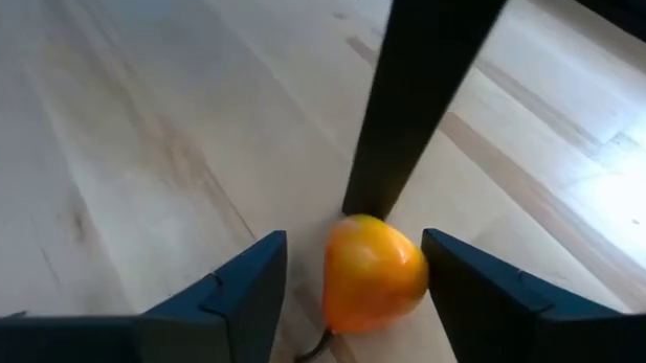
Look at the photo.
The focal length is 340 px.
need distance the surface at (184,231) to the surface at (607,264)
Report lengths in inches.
About 6.0 in.
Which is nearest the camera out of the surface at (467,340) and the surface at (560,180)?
The surface at (467,340).
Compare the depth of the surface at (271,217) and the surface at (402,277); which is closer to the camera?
The surface at (402,277).
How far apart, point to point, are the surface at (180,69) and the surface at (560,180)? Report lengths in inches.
About 6.9 in.
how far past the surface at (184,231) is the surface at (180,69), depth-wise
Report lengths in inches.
About 1.6 in.
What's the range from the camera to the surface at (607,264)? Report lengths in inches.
About 4.7 in.
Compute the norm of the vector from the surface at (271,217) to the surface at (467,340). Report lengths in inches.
About 2.9 in.
